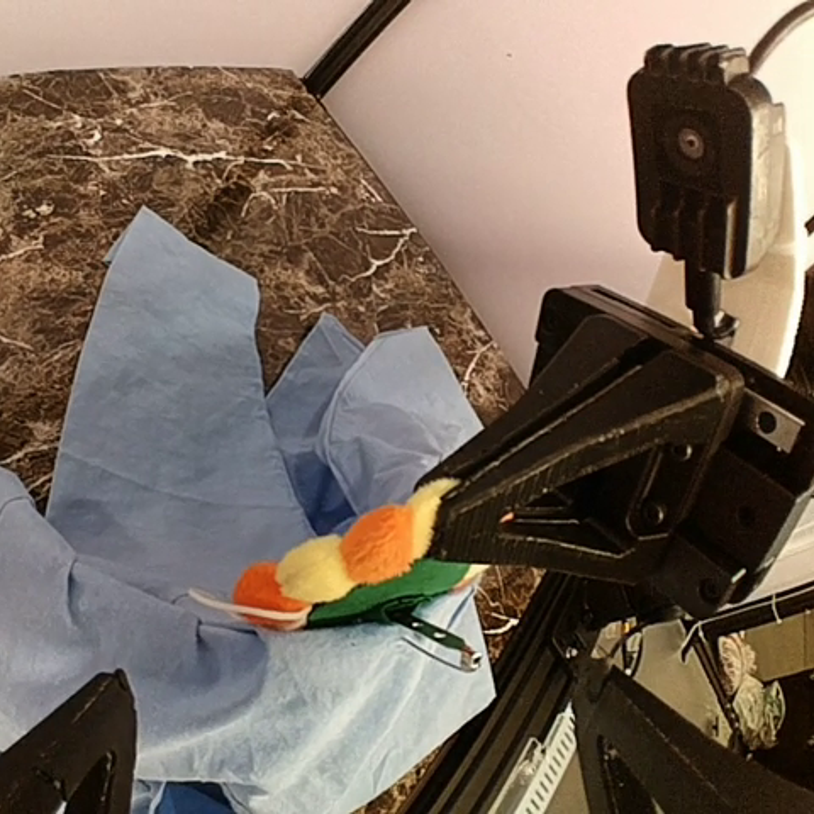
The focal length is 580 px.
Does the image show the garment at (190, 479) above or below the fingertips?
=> Above
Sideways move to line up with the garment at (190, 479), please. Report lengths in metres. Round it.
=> Left 0.10 m
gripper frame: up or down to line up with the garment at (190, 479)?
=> Down
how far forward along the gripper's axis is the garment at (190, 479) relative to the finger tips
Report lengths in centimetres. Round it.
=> 27 cm
